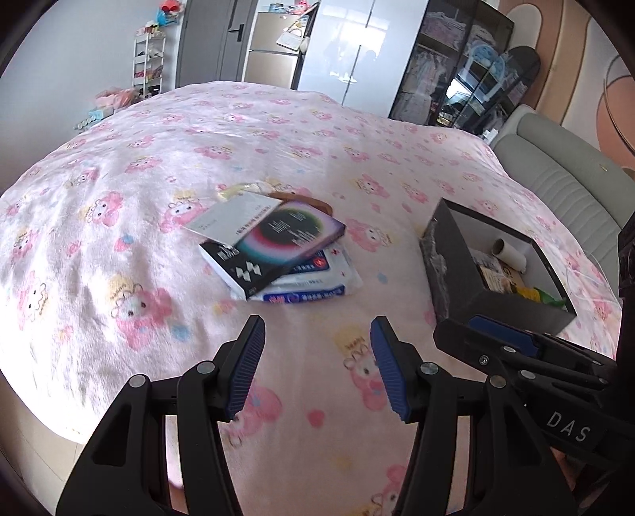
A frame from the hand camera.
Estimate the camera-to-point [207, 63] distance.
72.4in
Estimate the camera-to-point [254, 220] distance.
13.4in
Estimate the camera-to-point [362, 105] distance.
66.9in
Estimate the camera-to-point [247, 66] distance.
62.2in
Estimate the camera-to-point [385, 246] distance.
15.9in
